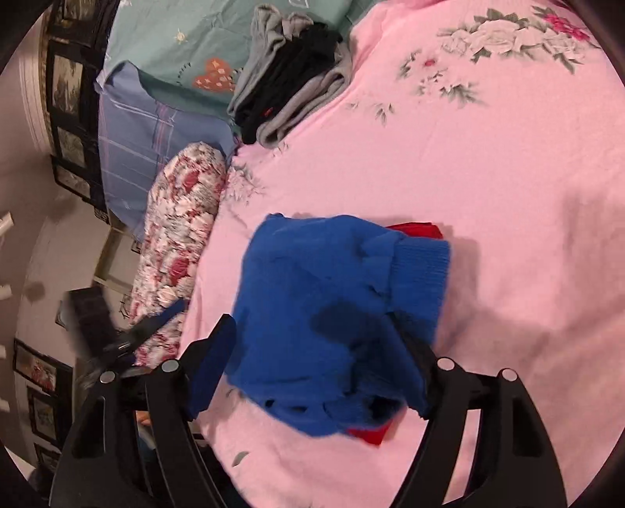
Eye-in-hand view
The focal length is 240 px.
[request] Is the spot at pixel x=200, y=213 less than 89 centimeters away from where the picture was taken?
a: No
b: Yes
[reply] b
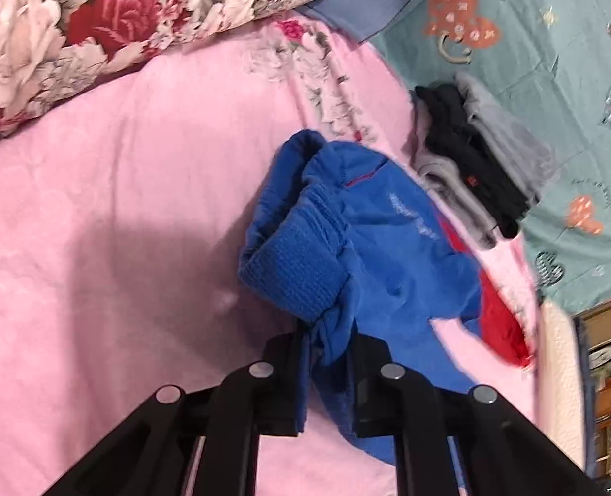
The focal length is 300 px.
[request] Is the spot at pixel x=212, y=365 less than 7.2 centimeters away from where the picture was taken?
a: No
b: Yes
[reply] a
